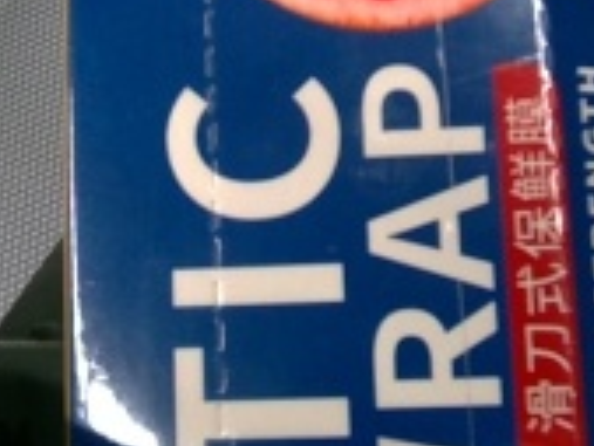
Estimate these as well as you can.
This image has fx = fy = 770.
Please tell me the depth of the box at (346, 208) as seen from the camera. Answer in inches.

2.7 in

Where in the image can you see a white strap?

There isn't a white strap in this view.

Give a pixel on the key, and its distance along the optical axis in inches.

The camera can't see the key from here.

